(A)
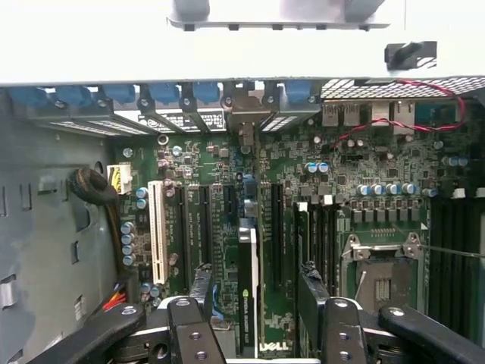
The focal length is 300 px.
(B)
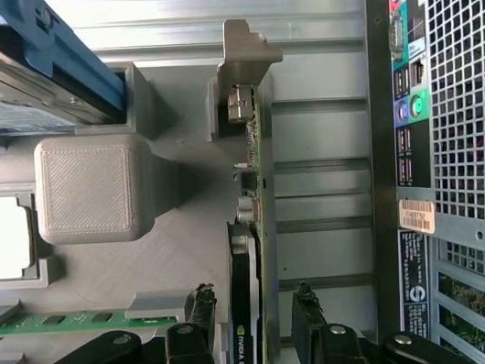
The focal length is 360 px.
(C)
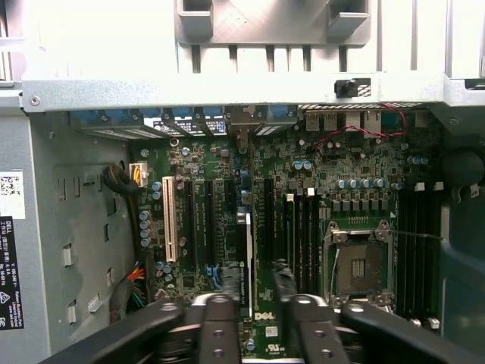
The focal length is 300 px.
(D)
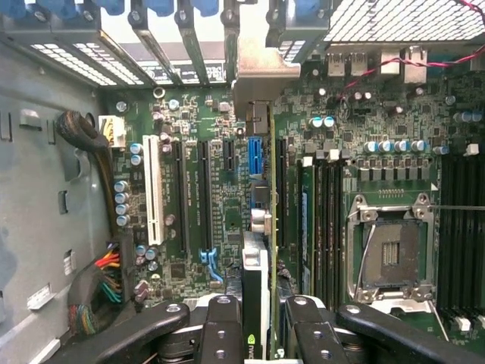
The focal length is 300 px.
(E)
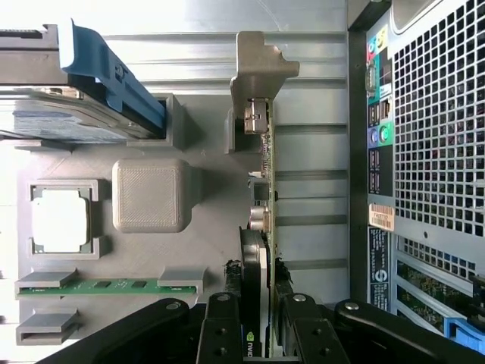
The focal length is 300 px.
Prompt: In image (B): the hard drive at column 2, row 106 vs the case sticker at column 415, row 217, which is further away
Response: The case sticker

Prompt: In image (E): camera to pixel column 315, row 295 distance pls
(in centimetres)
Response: Roughly 26.4 cm

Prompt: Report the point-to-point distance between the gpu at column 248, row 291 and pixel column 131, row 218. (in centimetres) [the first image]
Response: Roughly 12.5 cm

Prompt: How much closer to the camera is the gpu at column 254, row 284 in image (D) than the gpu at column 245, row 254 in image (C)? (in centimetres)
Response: 12.1 cm

